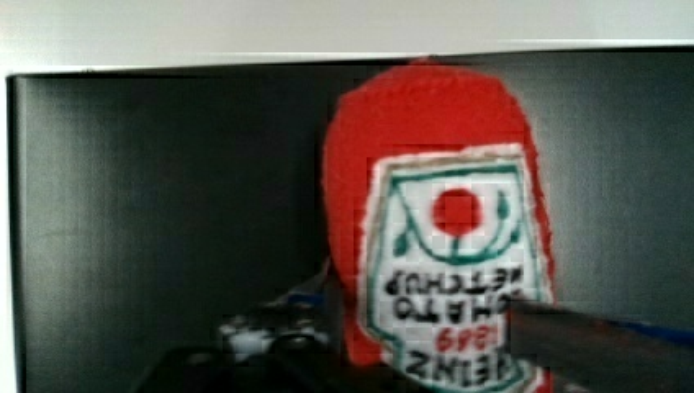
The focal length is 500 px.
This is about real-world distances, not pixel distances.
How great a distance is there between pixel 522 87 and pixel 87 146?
0.470 feet

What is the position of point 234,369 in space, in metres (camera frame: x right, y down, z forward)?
(-0.024, 0.036, 0.102)

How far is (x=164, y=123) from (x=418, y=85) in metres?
0.081

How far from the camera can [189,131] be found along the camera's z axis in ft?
0.529

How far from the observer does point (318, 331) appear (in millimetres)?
112

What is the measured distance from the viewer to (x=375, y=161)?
140 mm

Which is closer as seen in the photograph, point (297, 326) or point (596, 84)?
point (297, 326)

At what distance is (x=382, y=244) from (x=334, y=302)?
0.069ft

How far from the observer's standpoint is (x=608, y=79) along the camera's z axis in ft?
0.560

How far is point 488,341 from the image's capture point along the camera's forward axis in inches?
5.47

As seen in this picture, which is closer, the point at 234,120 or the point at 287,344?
the point at 287,344

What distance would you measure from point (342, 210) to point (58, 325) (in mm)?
104

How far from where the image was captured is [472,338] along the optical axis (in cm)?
13.9

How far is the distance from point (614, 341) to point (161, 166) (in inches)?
5.45

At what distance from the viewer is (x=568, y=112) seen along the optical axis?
171 mm

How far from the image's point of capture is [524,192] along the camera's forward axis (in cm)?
14.1

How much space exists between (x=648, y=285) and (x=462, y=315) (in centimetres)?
8.1

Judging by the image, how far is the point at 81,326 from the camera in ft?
0.543

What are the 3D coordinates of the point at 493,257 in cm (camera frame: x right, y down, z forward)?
(3.8, 1.8, 13.9)

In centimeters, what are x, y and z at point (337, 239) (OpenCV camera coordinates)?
(-0.5, 1.4, 14.4)
